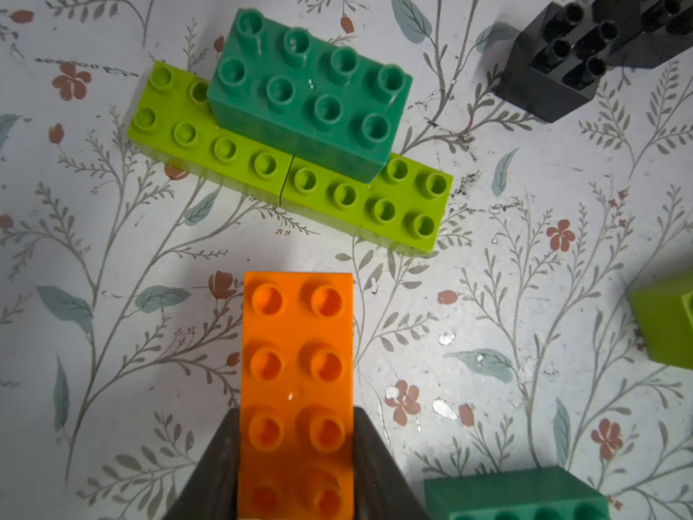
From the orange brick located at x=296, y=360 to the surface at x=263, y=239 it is 6 centimeters.
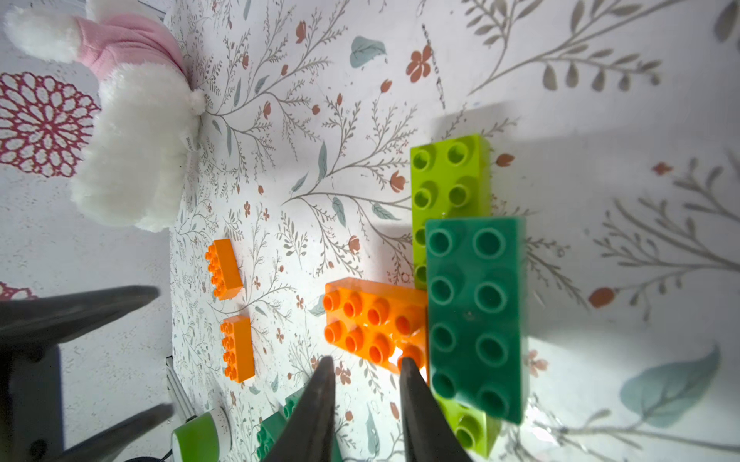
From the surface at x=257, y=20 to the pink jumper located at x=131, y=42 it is 20 centimeters.
